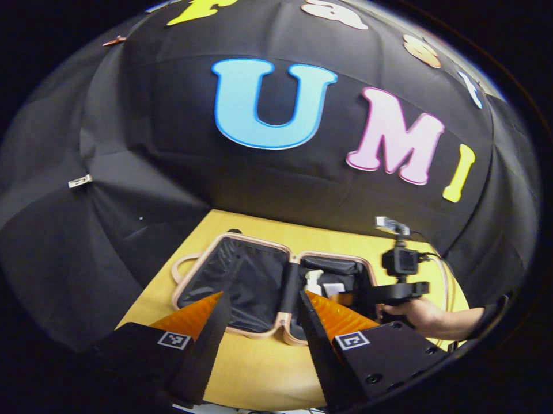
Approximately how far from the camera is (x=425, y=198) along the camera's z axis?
1.952 ft

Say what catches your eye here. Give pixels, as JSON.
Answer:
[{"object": "light yellow wooden table", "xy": [254, 368]}]

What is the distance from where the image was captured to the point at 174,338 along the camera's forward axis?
6.0 cm

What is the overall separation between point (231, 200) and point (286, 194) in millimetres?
201

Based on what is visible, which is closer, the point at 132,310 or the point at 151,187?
the point at 132,310

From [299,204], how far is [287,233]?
0.134 meters

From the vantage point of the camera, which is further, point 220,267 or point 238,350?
point 220,267

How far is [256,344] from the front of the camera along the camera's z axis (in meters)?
0.274

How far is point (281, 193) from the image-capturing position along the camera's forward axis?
0.630m

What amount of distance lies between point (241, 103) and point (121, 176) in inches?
19.30

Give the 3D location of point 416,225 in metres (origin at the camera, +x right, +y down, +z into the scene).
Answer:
(0.648, 0.093, 0.679)

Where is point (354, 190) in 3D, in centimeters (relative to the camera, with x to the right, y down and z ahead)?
(26.7, -6.7, 59.8)

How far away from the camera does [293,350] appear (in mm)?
270

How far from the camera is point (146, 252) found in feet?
1.838

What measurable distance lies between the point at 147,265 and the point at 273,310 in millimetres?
516

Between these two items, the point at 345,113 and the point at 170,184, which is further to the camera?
the point at 170,184

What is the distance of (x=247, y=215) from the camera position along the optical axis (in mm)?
745

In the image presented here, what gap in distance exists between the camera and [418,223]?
2.201 ft
